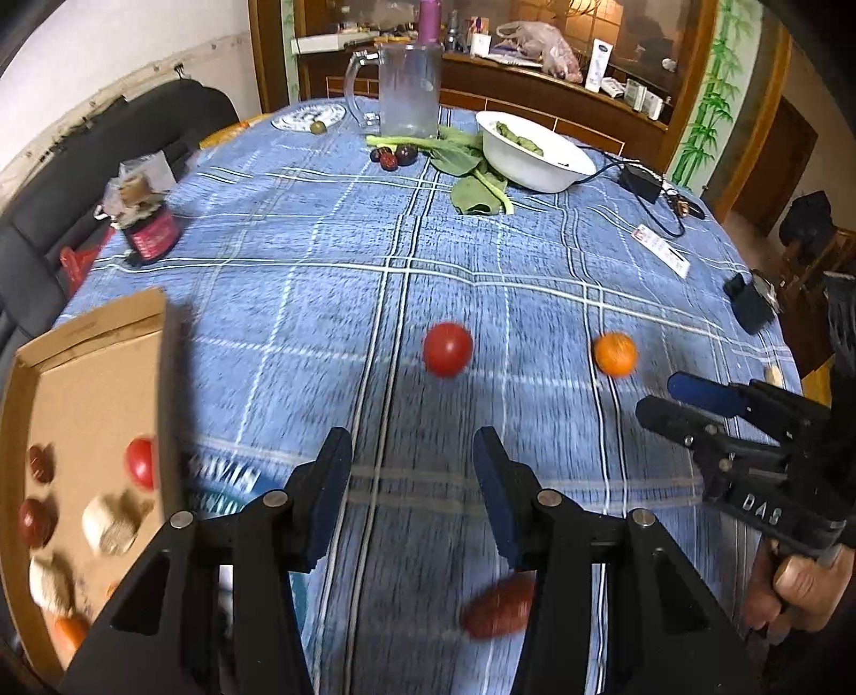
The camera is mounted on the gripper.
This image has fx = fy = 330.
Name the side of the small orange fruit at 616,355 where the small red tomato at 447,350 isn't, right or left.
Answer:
right
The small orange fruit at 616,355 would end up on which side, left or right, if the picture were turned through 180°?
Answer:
left
